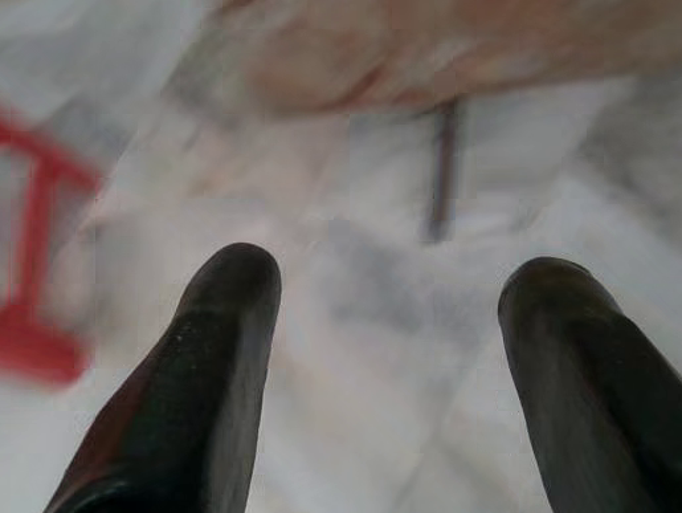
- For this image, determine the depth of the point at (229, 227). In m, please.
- Approximately 0.785 m.
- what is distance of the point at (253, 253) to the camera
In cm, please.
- Maybe 10.2 cm.
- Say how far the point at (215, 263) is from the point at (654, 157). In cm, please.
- Looks like 87.4 cm.
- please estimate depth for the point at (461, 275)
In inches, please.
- It's about 28.1 in away.
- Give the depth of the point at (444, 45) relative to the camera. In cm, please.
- It's about 47.4 cm away.
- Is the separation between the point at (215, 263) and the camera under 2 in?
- No.
